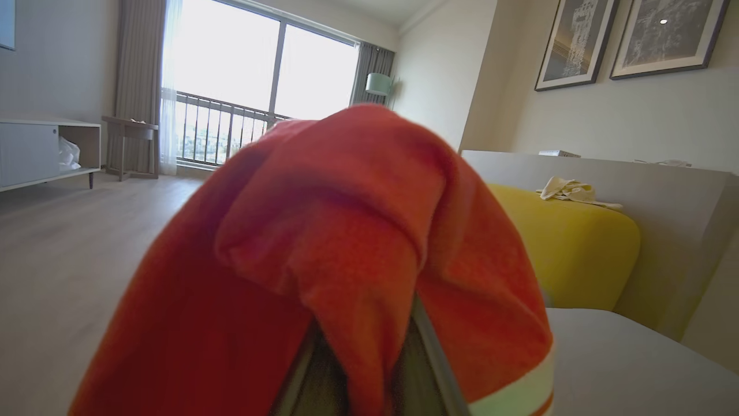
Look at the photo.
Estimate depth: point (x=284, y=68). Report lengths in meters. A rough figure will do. It's roughly 3.5m from the lens.
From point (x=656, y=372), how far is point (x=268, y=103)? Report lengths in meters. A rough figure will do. They're about 3.9m apart.
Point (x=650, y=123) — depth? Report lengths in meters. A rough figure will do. Close to 1.4m.
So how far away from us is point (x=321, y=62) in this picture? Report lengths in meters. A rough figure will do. Maybe 3.7m.
